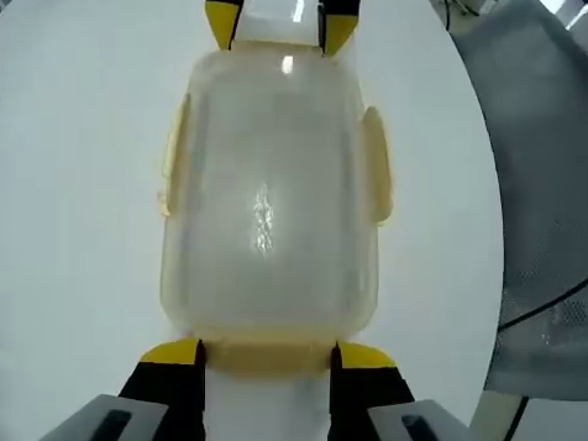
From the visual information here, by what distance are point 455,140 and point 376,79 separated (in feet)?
0.287

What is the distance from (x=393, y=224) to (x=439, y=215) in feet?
0.141

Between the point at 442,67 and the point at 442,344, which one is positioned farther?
the point at 442,67

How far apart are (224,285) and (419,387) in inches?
6.21

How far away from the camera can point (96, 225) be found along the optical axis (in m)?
0.139

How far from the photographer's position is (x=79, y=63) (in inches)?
6.40

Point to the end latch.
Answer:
(248, 351)

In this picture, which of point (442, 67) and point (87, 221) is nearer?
point (87, 221)

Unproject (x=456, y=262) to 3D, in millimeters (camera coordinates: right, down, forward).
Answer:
(124, 31, 168)

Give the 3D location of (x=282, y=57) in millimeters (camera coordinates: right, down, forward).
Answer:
(-6, -121, 167)

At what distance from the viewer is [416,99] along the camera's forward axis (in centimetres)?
19.5

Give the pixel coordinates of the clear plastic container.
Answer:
(267, 187)

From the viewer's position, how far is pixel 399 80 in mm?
198

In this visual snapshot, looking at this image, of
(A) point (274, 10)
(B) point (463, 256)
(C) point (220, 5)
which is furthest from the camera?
(A) point (274, 10)

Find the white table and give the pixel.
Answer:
(38, 224)

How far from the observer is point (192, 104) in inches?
5.86

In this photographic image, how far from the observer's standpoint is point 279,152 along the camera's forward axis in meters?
0.142

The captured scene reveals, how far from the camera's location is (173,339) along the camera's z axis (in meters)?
0.133

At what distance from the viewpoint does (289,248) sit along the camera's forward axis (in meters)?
0.128

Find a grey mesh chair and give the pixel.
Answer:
[571, 162]

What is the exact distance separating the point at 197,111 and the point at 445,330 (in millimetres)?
229
